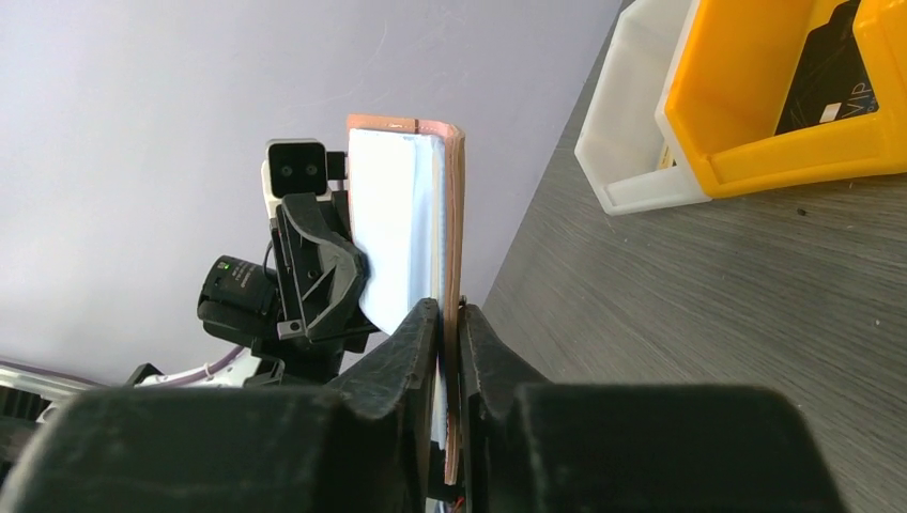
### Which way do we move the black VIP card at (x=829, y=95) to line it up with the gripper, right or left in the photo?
Left

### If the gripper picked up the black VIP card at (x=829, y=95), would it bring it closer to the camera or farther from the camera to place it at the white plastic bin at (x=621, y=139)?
Farther

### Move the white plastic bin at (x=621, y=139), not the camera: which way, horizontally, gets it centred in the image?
Left

